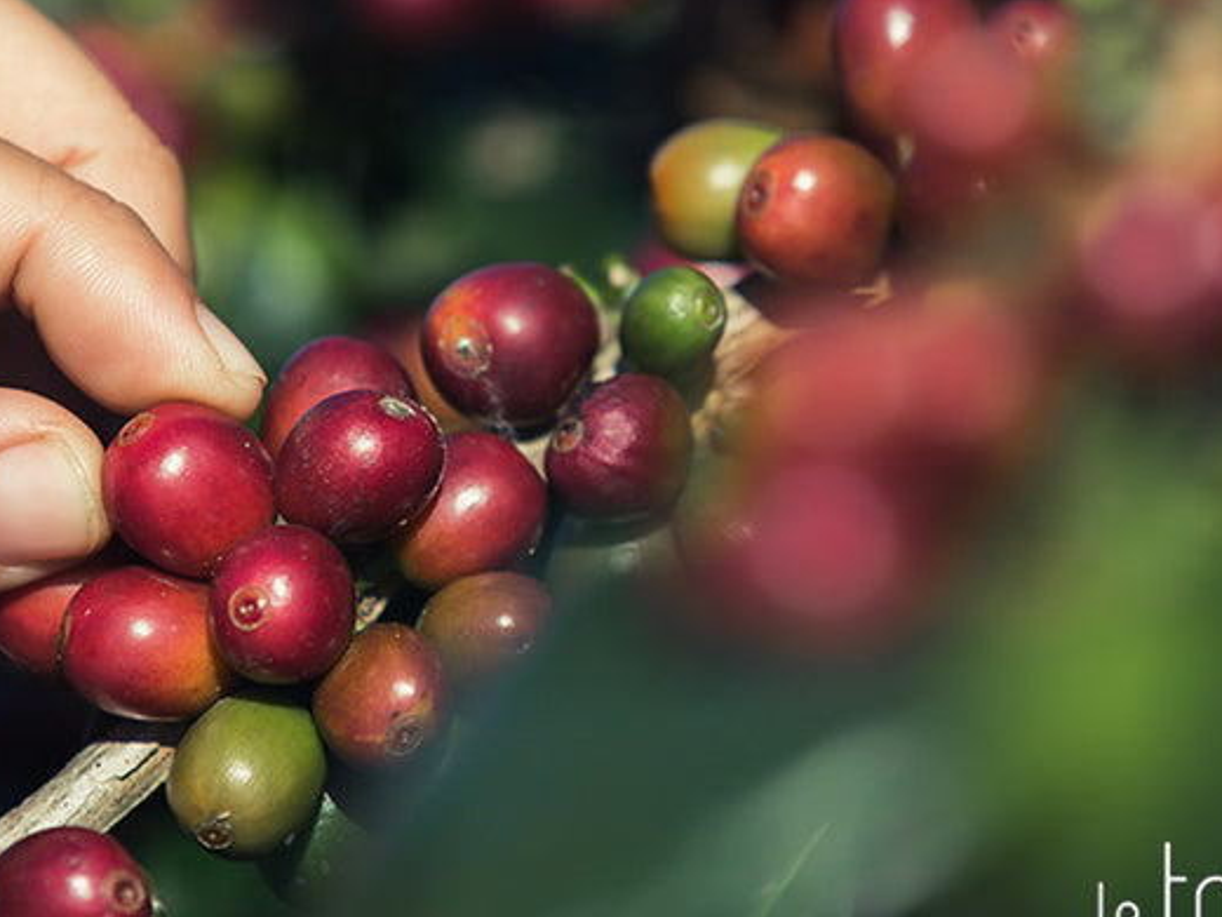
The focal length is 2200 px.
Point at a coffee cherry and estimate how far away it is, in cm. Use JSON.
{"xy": [967, 130], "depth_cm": 19.5}
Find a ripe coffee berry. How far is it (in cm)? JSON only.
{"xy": [508, 344], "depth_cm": 19.6}
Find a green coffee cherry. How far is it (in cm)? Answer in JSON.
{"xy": [247, 774], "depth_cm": 17.9}
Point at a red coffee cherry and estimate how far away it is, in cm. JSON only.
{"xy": [891, 36], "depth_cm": 21.0}
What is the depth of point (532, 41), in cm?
28.6
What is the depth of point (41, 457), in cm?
20.1
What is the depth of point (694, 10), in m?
0.278
